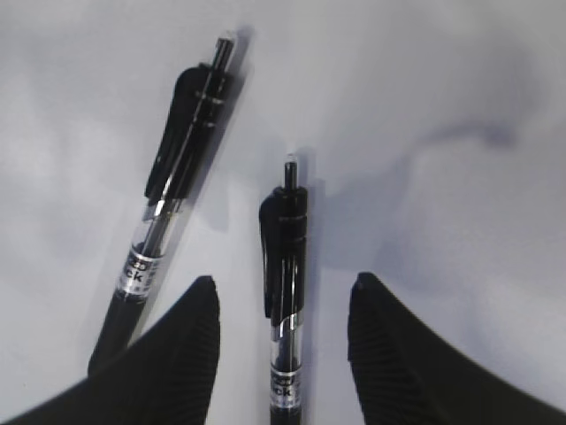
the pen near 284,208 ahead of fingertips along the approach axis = 0.025 m.
